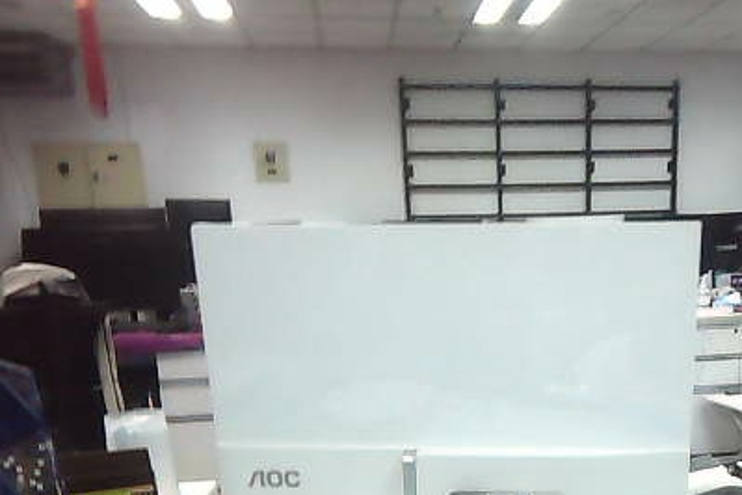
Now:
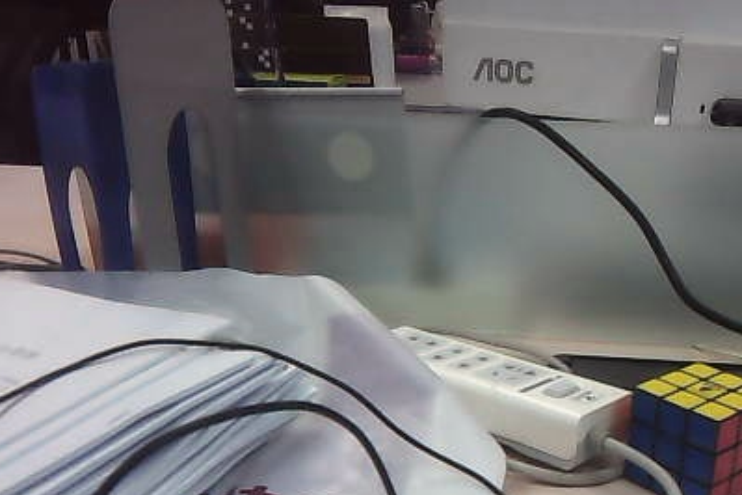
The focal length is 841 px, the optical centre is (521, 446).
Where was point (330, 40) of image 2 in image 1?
[113, 466]
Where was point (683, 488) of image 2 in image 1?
out of view
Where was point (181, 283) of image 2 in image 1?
out of view
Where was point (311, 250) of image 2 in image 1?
out of view
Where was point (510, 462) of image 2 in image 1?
out of view
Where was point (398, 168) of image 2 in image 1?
out of view
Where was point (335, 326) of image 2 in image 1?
out of view
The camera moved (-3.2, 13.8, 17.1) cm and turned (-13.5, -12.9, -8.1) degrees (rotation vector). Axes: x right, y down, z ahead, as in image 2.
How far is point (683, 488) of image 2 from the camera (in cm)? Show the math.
In image 1: out of view, so can't triangulate
Estimated depth: about 45.1 cm
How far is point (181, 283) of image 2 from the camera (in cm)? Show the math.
In image 1: out of view, so can't triangulate
Estimated depth: about 48.3 cm
